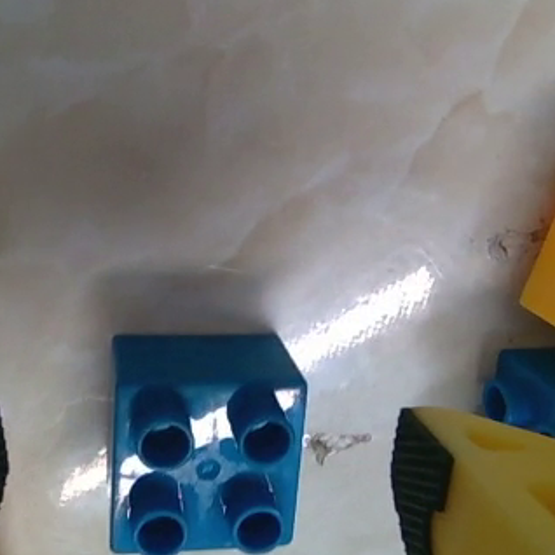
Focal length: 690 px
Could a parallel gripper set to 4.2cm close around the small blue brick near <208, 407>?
Yes.
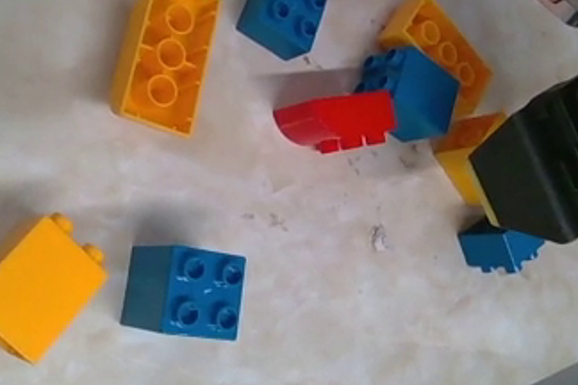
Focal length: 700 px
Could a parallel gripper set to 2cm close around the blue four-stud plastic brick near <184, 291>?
No.
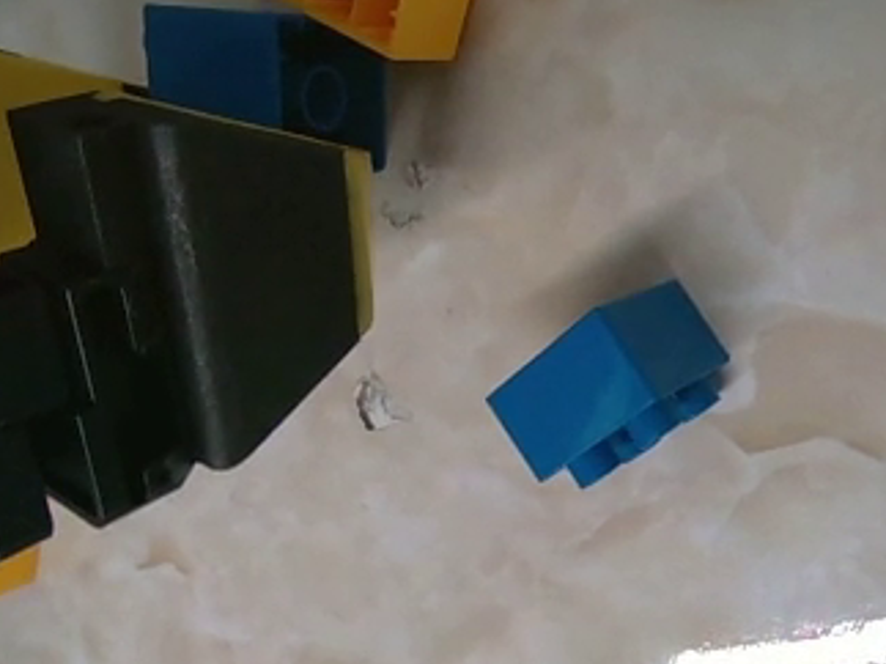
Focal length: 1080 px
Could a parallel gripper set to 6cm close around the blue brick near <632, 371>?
Yes.
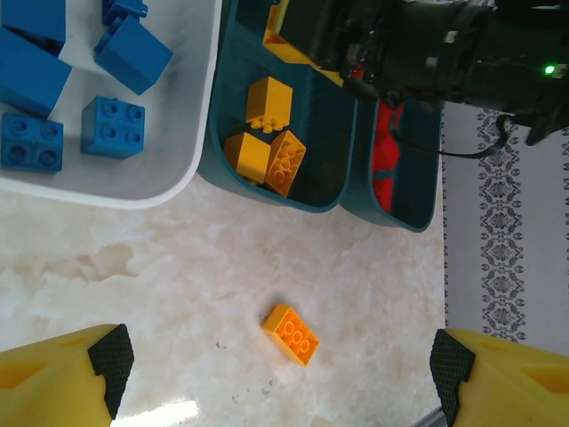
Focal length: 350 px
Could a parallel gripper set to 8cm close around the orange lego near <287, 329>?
Yes.
